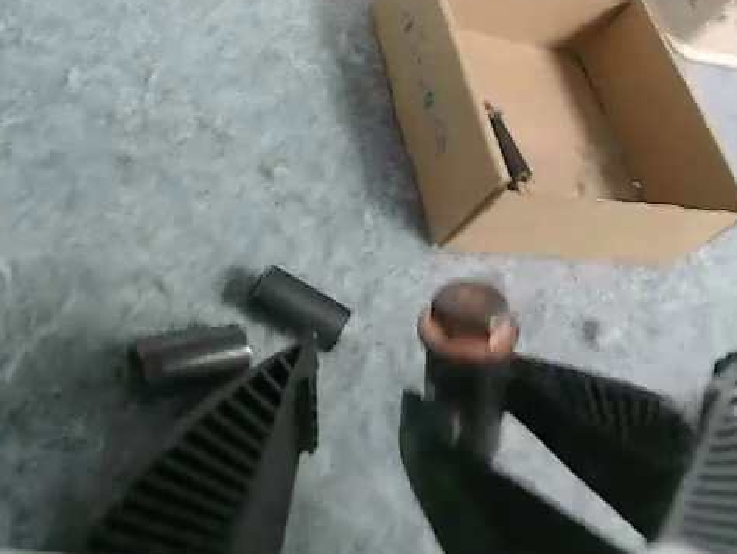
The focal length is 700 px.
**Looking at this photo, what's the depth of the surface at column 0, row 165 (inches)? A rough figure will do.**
9 in

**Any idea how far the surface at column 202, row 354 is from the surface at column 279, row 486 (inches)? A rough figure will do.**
5 in

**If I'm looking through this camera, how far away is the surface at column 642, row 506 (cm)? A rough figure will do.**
13 cm

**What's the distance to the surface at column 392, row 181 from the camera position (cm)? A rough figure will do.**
31 cm

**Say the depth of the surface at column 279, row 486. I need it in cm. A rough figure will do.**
11 cm

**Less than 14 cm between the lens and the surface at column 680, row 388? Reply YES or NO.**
NO

